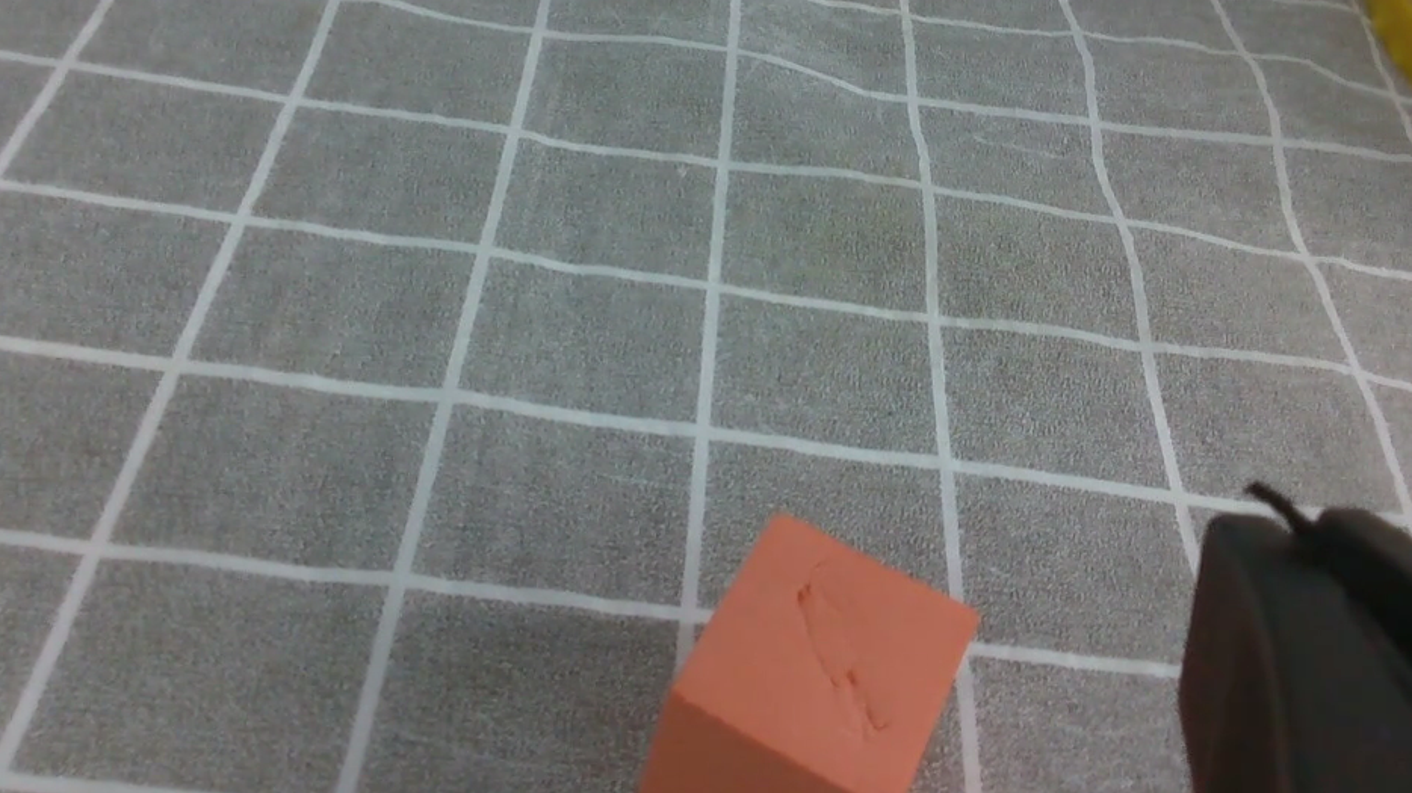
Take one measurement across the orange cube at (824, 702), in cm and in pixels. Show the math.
Physical span ≈ 3.4 cm
Opposite edges: (692, 648), (927, 745)
Apparent span = √((927 - 692)² + (745 - 648)²) = 254 px
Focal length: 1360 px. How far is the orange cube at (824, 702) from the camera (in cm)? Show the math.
Distance = focal length × physical span / apparent span = 1360 × 3.4 / 254 = 18.2 cm
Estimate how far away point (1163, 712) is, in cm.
23.3
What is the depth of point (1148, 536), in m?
0.259
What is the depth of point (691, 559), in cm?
23.5
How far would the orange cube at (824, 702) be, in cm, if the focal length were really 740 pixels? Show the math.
Distance = focal length × physical span / apparent span = 740 × 3.4 / 254 = 9.9 cm
